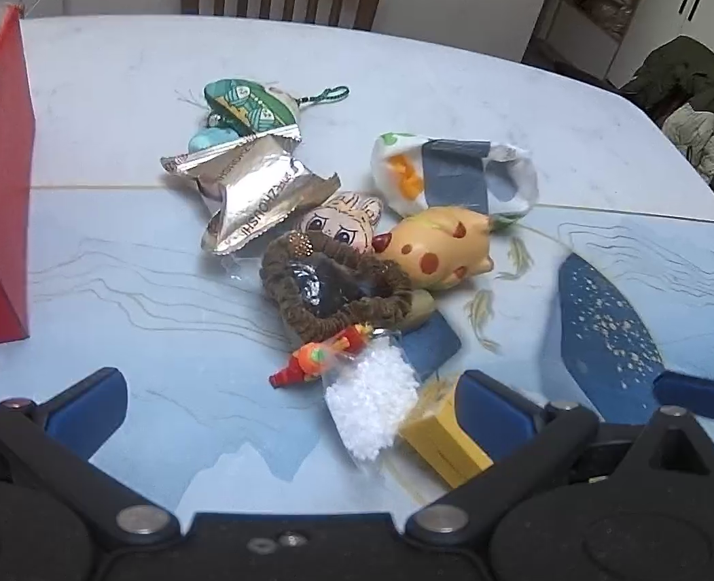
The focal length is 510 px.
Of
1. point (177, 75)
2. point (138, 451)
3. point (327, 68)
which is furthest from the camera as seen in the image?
point (327, 68)

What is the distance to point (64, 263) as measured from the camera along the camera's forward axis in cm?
25.8

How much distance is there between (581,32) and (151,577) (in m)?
3.123

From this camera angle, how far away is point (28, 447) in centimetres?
6.9

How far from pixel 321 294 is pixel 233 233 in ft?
0.218

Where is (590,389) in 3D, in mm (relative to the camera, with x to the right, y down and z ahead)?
(150, 64, 295)

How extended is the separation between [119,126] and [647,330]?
1.430ft

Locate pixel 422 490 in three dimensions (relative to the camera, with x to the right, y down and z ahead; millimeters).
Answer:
(34, 96, 231)

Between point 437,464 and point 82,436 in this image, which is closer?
point 82,436

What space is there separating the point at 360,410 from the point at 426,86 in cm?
38.1

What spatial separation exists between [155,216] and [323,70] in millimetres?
255

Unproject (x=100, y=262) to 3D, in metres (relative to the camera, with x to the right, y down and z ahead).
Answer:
(-0.147, -0.015, 0.266)

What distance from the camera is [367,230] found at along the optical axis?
0.296m

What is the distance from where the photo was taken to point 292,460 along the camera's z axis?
22.6 cm

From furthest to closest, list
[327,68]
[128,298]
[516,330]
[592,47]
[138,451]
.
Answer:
[592,47] > [327,68] > [516,330] > [128,298] > [138,451]

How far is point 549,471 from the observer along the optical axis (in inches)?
3.00

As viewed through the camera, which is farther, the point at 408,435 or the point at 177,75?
the point at 177,75

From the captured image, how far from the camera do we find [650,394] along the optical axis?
11.96 inches

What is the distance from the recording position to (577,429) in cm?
8.8

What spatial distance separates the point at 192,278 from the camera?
0.908ft

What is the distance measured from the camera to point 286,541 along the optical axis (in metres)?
0.059

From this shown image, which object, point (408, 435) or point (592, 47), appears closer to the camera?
point (408, 435)

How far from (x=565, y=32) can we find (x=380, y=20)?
2043 millimetres
